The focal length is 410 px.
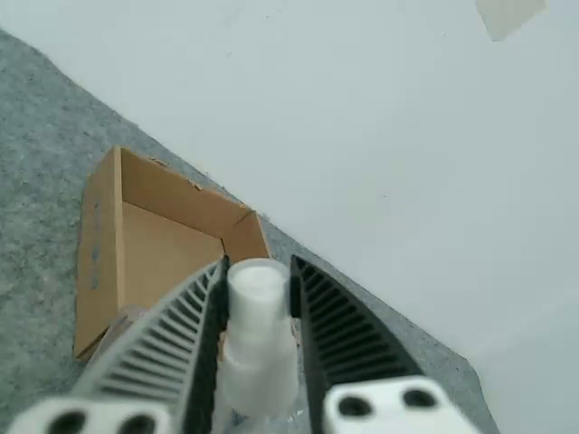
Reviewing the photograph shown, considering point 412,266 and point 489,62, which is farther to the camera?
point 412,266

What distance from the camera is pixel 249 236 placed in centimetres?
42.1

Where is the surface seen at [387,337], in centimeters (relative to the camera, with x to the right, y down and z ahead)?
(2.2, 2.6, 9.2)

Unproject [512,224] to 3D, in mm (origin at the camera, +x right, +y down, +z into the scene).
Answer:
(311, 6, 571)

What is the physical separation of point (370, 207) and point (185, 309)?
0.474 meters

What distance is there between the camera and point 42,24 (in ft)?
1.347

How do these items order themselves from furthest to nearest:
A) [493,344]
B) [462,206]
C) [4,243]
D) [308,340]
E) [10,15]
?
[493,344]
[462,206]
[10,15]
[4,243]
[308,340]

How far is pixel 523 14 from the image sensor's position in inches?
16.43

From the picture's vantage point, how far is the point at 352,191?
541mm

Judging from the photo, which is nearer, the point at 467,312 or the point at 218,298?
the point at 218,298

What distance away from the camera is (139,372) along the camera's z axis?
8.5cm

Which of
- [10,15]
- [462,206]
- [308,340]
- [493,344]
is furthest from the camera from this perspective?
[493,344]

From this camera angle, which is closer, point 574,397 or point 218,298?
point 218,298

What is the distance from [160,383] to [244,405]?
0.064m

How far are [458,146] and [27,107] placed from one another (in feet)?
1.494

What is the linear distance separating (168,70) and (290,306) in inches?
15.64

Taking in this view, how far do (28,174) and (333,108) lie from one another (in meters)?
0.313

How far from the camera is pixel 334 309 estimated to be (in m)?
0.106

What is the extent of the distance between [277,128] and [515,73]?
0.272m

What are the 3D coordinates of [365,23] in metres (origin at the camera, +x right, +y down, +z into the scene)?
(0.079, -0.202, 0.421)

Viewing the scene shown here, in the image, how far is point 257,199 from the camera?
54.9 centimetres

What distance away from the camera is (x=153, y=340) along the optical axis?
92mm

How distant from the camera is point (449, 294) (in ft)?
2.151
